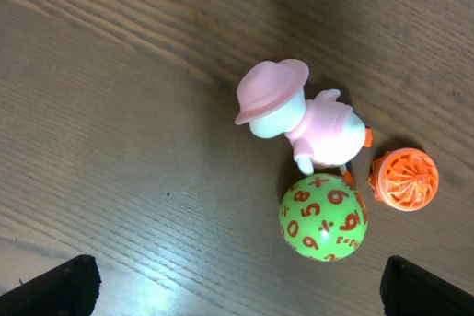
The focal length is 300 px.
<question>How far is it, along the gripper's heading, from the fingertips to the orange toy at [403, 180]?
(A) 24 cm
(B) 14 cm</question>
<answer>(B)</answer>
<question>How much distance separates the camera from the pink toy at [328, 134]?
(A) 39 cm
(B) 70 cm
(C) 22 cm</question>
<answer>(C)</answer>
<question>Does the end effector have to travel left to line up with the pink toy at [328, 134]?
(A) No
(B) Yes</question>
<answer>(A)</answer>
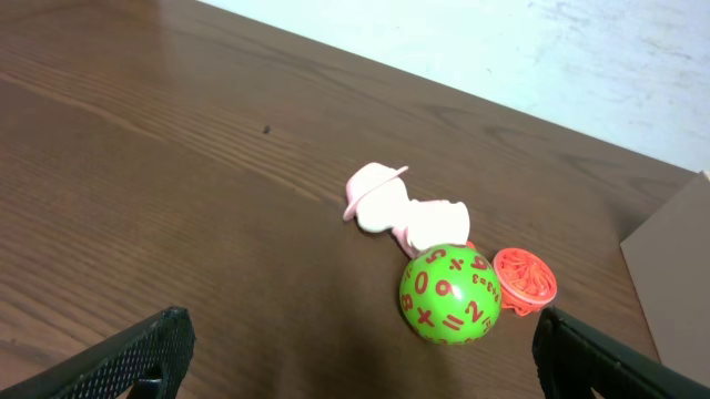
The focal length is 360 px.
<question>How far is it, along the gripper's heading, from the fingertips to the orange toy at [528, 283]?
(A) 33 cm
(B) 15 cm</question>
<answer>(B)</answer>
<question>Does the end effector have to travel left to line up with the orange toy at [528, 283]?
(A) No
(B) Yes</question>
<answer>(A)</answer>
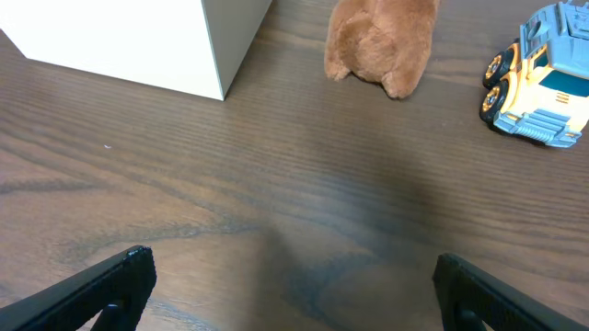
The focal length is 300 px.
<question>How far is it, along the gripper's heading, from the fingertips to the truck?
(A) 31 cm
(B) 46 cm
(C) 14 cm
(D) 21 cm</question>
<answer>(C)</answer>
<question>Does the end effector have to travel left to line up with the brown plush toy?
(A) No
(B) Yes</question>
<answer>(A)</answer>
